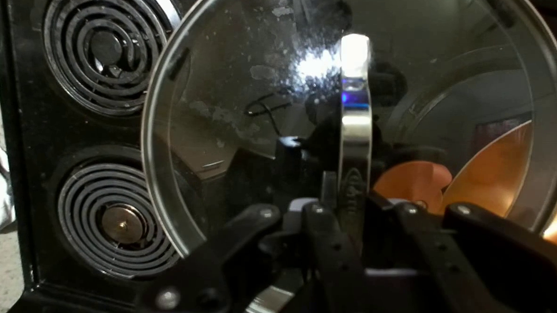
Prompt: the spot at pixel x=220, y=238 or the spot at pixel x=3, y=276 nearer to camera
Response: The spot at pixel x=220, y=238.

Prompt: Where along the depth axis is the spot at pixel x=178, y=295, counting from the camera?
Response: 8.5 centimeters.

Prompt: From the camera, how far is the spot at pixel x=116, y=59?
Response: 39.1 centimeters.

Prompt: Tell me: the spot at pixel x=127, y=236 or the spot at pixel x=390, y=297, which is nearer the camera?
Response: The spot at pixel x=390, y=297.

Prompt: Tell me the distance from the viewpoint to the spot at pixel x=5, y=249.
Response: 59.0 centimeters.

